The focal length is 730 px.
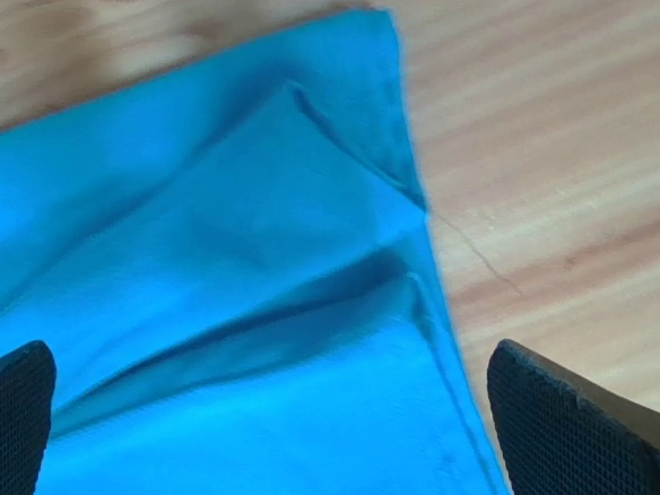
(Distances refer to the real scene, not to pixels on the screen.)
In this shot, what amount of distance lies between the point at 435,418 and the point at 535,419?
12.7cm

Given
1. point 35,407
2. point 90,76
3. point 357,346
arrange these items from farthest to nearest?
point 357,346, point 90,76, point 35,407

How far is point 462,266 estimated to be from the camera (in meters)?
0.24

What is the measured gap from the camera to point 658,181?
9.76 inches

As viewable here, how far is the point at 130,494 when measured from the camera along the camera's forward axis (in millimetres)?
231

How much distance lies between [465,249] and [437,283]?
0.01 metres

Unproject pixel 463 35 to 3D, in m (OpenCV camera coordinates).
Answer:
(0.038, -0.060, 0.213)

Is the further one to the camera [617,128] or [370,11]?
[617,128]

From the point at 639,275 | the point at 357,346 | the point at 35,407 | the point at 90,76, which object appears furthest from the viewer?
the point at 639,275

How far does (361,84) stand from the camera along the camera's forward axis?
0.21 metres

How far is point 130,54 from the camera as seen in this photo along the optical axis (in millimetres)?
189

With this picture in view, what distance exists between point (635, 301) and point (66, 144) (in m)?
0.20

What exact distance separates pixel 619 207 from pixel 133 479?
0.18 m

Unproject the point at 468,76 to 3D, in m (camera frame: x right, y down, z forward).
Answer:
(0.040, -0.050, 0.217)

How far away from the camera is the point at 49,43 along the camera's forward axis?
0.18 m

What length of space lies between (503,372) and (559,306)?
116 millimetres

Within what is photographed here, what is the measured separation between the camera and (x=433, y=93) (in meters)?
0.22

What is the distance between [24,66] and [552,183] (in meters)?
0.16

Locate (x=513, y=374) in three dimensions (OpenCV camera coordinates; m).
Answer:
(0.034, 0.024, 0.139)

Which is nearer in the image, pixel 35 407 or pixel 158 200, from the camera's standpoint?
pixel 35 407

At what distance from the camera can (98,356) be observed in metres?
0.21

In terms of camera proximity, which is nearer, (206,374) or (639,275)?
(206,374)

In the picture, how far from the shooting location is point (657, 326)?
26.9 cm
